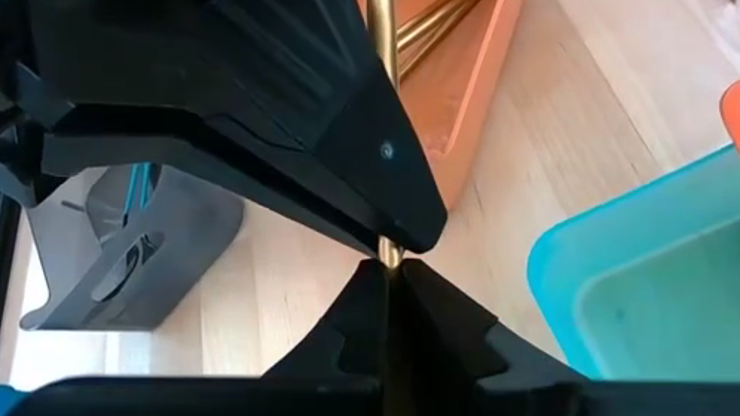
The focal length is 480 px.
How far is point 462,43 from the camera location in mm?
297

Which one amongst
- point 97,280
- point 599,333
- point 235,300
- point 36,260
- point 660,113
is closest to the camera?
point 599,333

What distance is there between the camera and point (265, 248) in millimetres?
315

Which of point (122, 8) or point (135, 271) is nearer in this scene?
point (122, 8)

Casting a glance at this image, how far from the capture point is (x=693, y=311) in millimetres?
200

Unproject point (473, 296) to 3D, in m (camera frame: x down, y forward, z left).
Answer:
(0.044, 0.244, -0.051)

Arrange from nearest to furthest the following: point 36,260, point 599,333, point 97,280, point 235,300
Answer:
point 599,333 < point 97,280 < point 235,300 < point 36,260

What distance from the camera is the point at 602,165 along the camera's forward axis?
9.37 inches

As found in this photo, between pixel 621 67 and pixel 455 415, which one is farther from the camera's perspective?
pixel 621 67

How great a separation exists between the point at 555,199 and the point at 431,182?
15.9cm

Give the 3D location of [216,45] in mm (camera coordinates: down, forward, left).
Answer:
(-27, 77, 25)

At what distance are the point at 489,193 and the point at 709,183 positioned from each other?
0.334ft

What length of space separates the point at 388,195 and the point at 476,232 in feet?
0.542

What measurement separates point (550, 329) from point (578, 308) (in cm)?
1.5

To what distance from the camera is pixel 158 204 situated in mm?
265

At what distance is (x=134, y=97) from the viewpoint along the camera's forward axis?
8.6cm

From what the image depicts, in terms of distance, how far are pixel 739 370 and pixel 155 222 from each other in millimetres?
279

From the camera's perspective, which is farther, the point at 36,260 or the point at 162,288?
the point at 36,260

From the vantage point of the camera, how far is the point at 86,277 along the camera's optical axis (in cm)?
26.6

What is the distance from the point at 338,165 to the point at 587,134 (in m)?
0.196

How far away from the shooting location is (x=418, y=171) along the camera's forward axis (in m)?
0.101

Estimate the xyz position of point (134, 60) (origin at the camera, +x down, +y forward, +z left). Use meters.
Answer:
(-0.025, 0.077, 0.039)

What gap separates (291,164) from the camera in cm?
9.3
